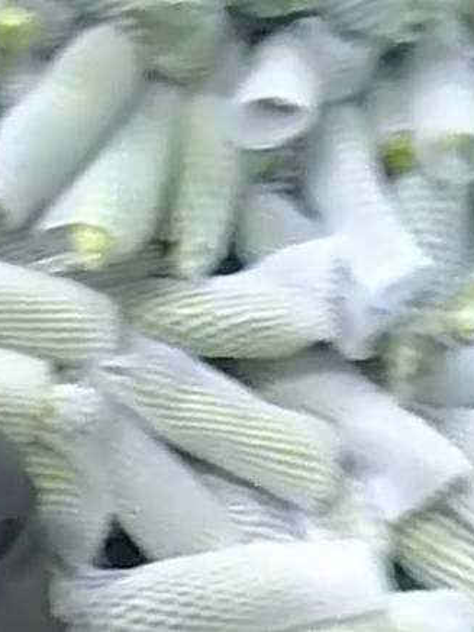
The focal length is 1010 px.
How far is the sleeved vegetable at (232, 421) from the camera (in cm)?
81.7
